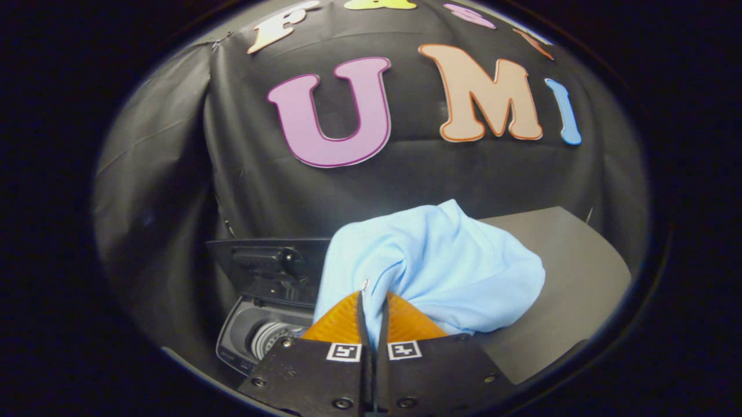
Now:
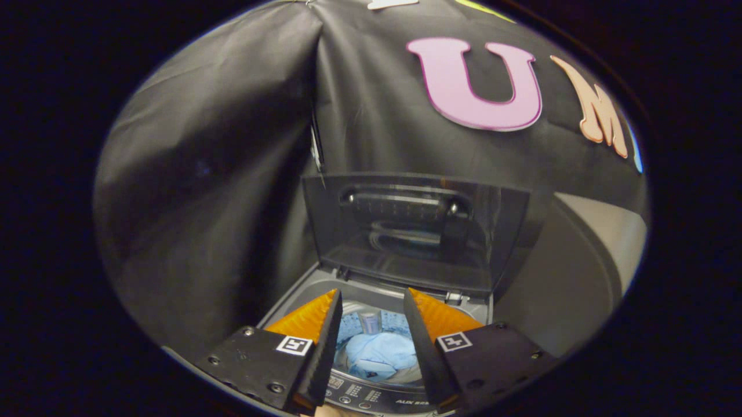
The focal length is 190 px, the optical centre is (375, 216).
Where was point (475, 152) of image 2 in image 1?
[336, 188]
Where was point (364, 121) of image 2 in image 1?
[247, 180]
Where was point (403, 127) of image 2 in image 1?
[276, 179]
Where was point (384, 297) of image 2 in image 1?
[286, 317]
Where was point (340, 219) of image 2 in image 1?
[237, 268]
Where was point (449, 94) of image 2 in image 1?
[303, 141]
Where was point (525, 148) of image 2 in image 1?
[381, 173]
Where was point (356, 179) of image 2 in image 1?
[232, 243]
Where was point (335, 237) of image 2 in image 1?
[240, 280]
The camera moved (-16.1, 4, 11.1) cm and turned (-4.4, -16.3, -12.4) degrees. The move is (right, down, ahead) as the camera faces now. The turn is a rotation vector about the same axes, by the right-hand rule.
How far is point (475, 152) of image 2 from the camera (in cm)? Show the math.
In image 1: (336, 188)
Lens distortion: too large to triangulate
Depth by eye ≈ 35.0 cm
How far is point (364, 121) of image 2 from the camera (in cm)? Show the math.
In image 1: (247, 180)
Lens distortion: too large to triangulate
Depth by eye ≈ 39.1 cm
